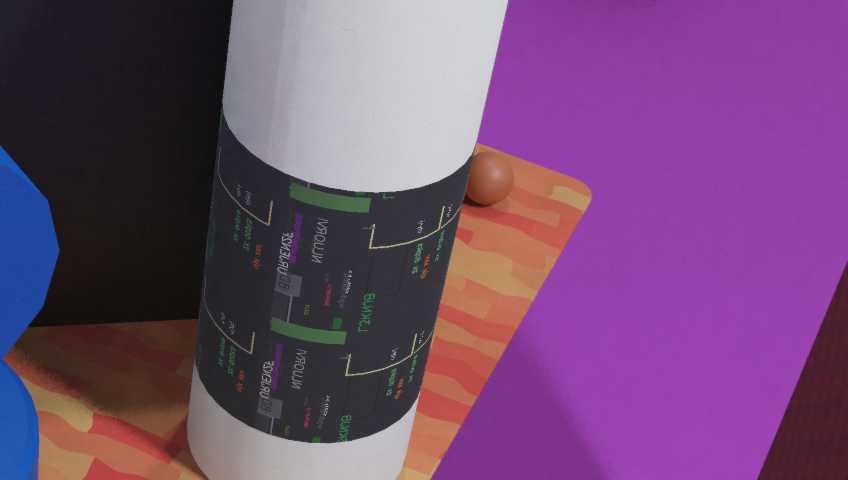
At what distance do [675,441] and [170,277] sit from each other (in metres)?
1.217

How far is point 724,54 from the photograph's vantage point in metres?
2.524

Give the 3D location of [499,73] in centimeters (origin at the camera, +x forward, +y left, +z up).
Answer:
(237.2, -10.8, 23.9)

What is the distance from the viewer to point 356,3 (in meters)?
0.491

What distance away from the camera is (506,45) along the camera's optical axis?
2.437 metres

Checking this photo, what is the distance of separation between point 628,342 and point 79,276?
1.331m

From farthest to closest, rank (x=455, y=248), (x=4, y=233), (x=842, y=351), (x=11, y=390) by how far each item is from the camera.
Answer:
(x=842, y=351) → (x=455, y=248) → (x=11, y=390) → (x=4, y=233)

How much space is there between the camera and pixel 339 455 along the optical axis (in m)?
0.610

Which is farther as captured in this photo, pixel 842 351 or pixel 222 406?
pixel 842 351

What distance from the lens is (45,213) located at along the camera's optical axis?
503mm

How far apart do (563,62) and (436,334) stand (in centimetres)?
174.1

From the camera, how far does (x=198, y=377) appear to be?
62.1 cm

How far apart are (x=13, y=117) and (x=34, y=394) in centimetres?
11.3

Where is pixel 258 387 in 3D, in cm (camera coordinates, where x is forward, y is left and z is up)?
(59.1, 5.9, -5.3)

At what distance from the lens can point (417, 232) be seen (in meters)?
0.554

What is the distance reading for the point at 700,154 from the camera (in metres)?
2.291

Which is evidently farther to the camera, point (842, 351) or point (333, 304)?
point (842, 351)

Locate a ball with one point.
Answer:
(489, 178)
